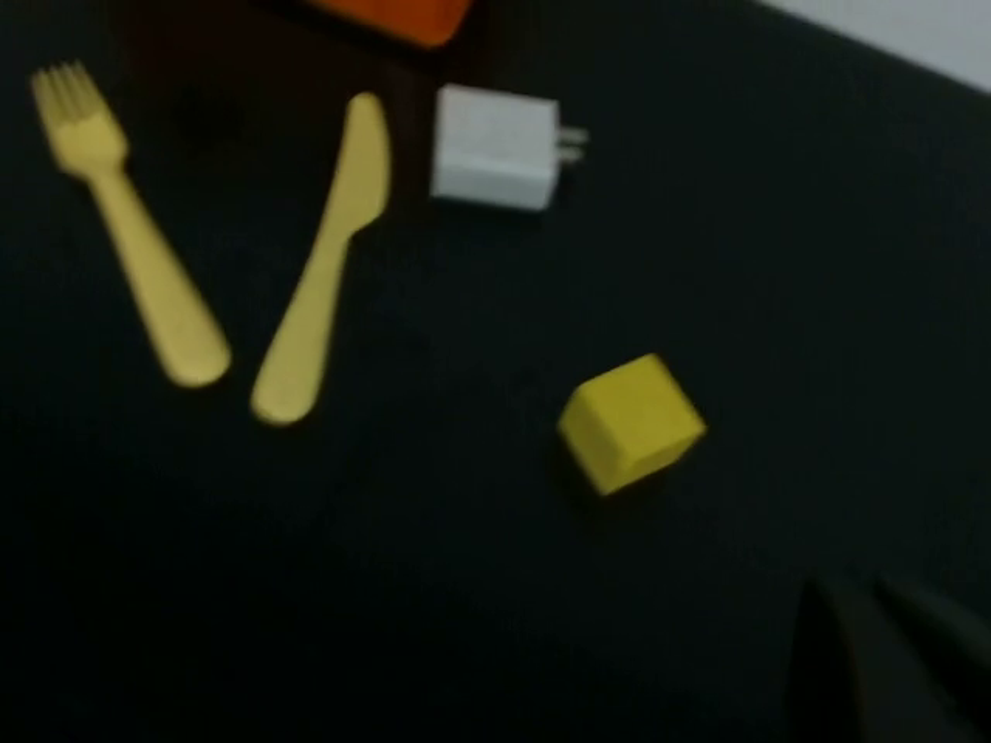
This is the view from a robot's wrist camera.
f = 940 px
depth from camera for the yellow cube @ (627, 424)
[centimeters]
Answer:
34.5 cm
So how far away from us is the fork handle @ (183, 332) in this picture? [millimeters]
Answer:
365 mm
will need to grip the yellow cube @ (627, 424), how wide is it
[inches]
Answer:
1.9 in
